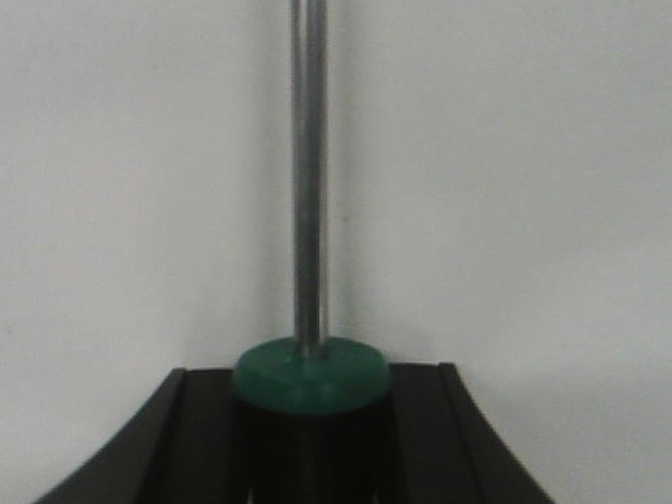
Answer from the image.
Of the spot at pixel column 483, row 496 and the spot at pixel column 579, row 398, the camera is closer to the spot at pixel column 483, row 496.
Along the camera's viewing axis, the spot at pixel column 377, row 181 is 126 millimeters out.
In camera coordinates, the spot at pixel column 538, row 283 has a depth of 130 millimeters.
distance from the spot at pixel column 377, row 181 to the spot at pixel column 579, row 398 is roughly 59 millimeters
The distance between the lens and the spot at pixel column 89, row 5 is 120 millimeters.
